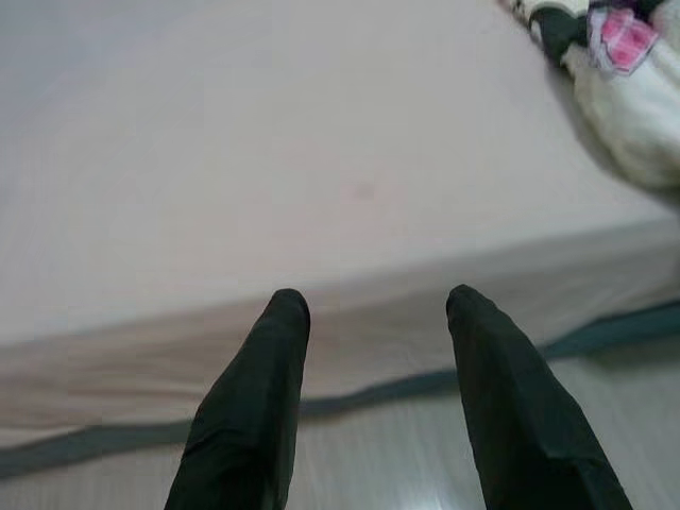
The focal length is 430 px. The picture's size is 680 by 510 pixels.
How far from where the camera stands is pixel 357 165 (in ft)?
1.787

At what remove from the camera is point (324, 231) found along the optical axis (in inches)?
19.29

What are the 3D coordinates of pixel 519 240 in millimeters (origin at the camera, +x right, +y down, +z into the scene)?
(190, -15, 471)

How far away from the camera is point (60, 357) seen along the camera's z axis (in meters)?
0.466

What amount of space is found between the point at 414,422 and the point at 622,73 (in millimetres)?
624

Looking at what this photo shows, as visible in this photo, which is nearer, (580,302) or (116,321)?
(116,321)

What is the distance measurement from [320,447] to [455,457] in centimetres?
23.8

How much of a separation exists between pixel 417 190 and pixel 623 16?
30.9 centimetres

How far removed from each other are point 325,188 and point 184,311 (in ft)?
0.700

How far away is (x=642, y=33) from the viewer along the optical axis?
489 millimetres

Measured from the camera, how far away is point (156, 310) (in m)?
0.455

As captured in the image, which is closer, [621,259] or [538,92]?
[621,259]

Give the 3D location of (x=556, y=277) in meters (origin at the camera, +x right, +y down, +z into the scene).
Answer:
(0.242, 0.027, 0.495)

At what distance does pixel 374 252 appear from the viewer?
0.470m

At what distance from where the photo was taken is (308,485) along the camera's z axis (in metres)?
0.749

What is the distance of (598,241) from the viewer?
476 mm

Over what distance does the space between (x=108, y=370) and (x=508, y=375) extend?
52.7cm

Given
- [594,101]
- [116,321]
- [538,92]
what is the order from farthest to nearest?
[538,92], [594,101], [116,321]

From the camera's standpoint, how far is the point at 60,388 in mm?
508

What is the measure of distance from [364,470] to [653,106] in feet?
2.216

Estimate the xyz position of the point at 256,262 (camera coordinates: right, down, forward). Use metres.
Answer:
(-0.095, 0.010, 0.474)

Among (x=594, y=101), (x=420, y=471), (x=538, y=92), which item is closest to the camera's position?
(x=594, y=101)

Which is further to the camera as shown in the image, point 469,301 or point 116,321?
point 116,321
